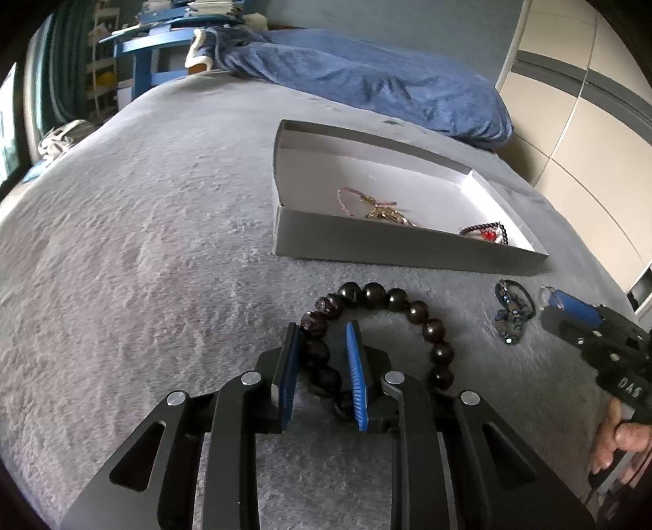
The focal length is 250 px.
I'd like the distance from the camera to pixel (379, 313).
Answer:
About 14.2 cm.
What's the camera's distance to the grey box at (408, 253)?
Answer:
About 16.2 cm.
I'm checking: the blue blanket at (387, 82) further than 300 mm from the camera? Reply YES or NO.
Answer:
YES.
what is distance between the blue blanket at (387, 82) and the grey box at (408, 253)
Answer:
About 95.1 cm.
